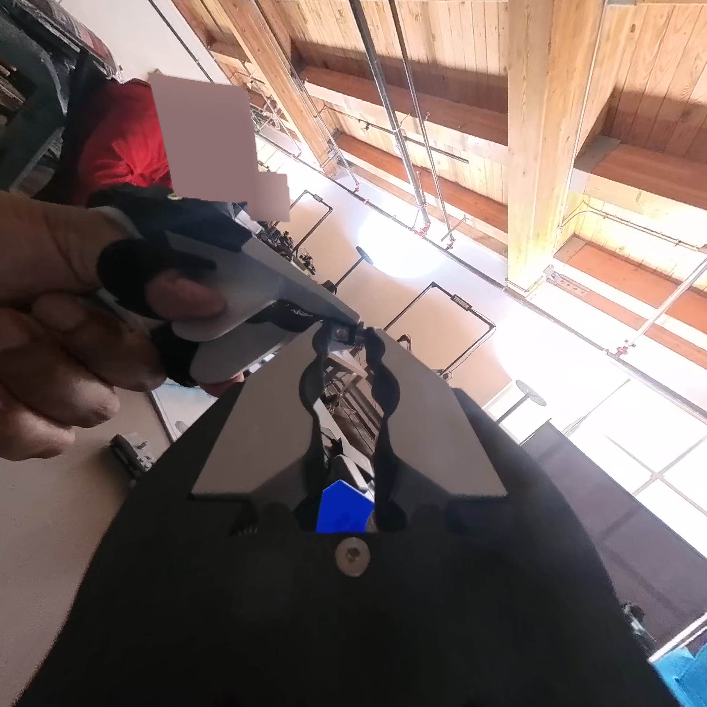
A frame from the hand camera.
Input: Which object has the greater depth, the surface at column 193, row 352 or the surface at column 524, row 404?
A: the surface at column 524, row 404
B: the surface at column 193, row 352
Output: A: the surface at column 524, row 404
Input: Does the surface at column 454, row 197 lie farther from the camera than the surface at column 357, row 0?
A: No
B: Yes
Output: B: Yes
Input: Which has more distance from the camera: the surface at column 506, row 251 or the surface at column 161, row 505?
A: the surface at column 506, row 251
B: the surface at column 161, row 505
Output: A: the surface at column 506, row 251
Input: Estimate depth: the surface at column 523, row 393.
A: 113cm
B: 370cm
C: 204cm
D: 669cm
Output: B: 370cm
